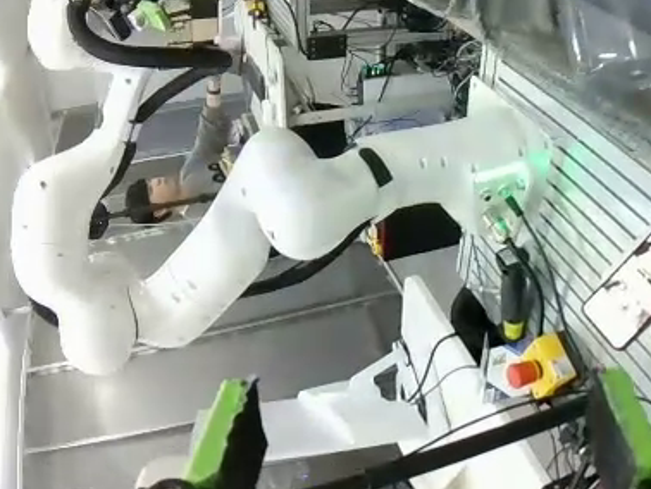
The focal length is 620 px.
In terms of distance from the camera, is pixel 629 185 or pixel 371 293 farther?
pixel 371 293

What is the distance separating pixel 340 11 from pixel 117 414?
241.9 centimetres

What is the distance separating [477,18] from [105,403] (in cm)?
331.1

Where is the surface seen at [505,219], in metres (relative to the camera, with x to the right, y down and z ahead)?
(0.259, -0.035, 0.867)

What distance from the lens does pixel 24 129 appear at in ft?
15.099

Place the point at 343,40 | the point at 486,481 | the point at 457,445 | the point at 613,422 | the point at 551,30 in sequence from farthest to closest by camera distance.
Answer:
the point at 343,40
the point at 486,481
the point at 457,445
the point at 551,30
the point at 613,422

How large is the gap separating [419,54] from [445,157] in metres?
1.625

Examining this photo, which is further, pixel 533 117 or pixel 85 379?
pixel 85 379

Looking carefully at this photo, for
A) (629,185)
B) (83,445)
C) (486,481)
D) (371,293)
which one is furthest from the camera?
(371,293)

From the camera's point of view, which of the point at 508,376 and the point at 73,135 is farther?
the point at 73,135

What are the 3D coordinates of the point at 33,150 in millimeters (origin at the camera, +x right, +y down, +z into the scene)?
(-2470, -744, 4773)

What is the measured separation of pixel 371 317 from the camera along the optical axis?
3909 millimetres

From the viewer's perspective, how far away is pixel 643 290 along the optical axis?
56.8 centimetres

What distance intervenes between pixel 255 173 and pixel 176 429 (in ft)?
9.234

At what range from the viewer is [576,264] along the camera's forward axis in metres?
0.792

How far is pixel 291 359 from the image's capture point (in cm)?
363.5

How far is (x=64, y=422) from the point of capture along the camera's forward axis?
317.5cm

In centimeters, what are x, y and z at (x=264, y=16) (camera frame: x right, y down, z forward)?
(-26.6, -91.9, 239.5)

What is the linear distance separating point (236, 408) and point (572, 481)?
0.749 metres

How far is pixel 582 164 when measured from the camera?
73.5 centimetres

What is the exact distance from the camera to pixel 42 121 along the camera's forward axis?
199.82 inches

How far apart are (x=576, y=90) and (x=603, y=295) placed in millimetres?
283

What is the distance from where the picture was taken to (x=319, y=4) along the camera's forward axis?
224.7 cm
